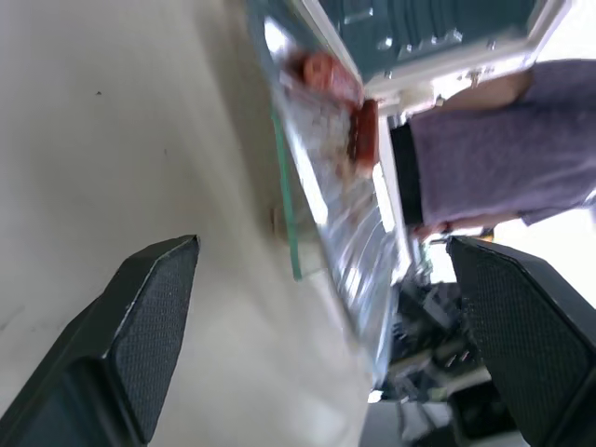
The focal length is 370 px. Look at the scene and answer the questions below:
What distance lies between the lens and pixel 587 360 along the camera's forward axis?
0.187ft

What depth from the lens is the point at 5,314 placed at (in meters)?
0.075

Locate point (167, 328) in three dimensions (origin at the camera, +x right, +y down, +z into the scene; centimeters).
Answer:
(-2.8, 2.2, 7.7)

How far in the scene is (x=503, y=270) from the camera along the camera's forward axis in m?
0.078

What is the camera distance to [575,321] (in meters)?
0.061

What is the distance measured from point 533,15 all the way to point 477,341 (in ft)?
1.188

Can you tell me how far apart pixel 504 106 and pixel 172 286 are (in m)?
1.076

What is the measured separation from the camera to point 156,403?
0.071m

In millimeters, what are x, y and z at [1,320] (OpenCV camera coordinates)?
(-61, 20, 74)

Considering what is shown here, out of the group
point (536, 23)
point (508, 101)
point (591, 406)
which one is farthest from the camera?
point (508, 101)

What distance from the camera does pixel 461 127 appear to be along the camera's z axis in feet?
3.101

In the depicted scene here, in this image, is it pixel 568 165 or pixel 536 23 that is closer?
pixel 536 23

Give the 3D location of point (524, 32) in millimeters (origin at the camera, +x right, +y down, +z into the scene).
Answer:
(208, -177, 332)

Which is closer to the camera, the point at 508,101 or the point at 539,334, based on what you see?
the point at 539,334

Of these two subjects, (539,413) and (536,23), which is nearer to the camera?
(539,413)

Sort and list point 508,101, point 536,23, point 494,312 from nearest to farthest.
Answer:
point 494,312
point 536,23
point 508,101

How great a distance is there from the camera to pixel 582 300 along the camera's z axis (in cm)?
6.6

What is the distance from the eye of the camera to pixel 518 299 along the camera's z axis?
73 millimetres

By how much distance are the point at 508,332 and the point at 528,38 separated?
367mm

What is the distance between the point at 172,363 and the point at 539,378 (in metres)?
0.073

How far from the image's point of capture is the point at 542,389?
0.215 feet

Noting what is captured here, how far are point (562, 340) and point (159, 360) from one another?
7.4 centimetres

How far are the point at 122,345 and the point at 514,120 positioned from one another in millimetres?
1094
